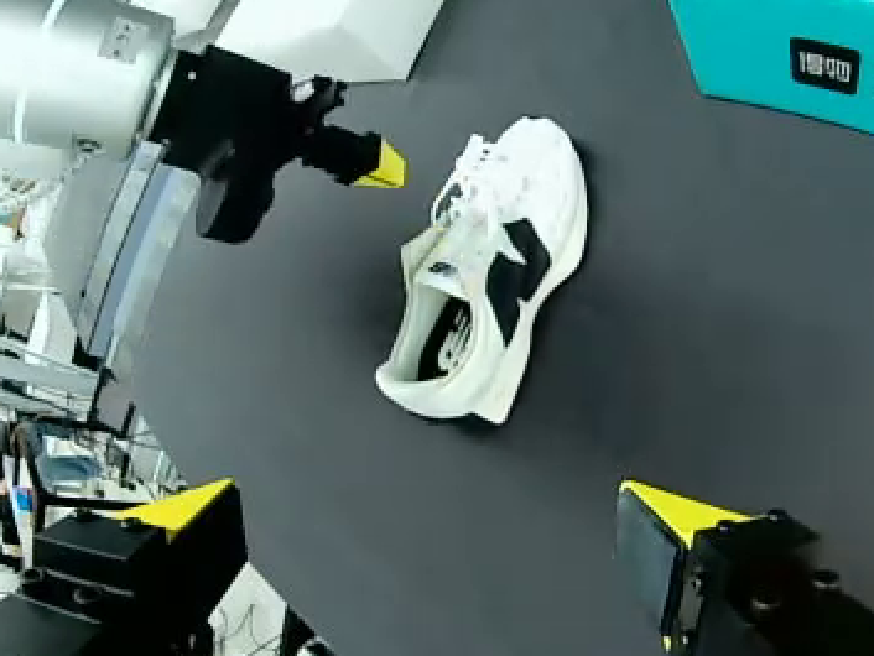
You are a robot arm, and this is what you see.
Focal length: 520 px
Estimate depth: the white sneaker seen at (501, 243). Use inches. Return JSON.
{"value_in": 16.1}
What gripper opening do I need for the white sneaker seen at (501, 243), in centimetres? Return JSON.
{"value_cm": 12.0}
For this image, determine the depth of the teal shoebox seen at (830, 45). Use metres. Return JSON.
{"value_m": 0.257}
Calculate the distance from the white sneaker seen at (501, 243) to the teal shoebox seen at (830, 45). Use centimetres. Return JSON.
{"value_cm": 31.0}
